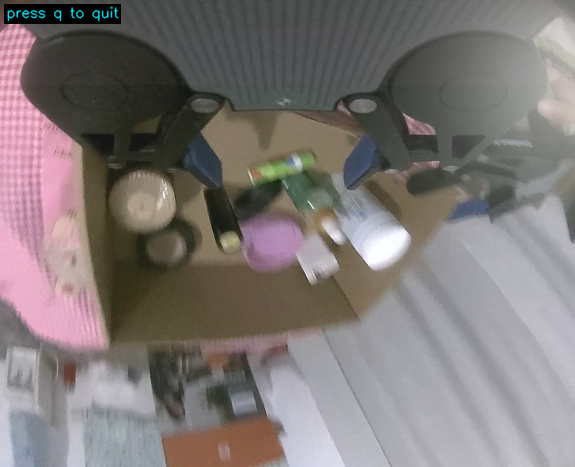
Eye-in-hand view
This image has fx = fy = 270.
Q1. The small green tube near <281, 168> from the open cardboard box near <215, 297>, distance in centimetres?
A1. 16 cm

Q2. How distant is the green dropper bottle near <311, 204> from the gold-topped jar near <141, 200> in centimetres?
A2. 15 cm

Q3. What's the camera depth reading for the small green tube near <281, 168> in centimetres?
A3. 26 cm

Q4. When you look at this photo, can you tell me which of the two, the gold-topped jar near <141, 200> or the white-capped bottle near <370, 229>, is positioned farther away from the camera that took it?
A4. the white-capped bottle

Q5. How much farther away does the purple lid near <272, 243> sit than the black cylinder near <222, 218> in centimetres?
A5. 11 cm

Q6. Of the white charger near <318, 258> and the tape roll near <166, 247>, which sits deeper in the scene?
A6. the white charger

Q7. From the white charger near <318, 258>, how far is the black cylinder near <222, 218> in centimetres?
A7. 17 cm

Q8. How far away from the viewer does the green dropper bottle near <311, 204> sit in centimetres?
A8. 25 cm

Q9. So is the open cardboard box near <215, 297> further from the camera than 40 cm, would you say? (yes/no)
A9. no

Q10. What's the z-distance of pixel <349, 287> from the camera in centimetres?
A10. 36 cm

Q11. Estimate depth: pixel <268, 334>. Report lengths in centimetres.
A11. 29 cm

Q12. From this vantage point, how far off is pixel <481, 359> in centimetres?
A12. 85 cm

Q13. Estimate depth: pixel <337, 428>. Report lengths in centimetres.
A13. 115 cm

